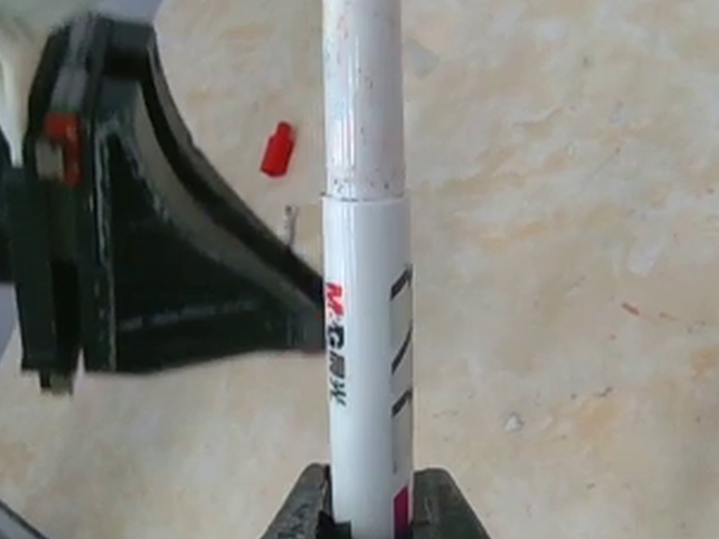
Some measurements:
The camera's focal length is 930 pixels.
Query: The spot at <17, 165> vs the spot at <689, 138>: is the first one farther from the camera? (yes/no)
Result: No
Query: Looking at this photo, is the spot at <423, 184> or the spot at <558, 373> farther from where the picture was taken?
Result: The spot at <423, 184>
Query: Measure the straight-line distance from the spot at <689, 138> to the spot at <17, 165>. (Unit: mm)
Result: 260 millimeters
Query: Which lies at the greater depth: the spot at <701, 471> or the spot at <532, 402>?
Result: The spot at <532, 402>
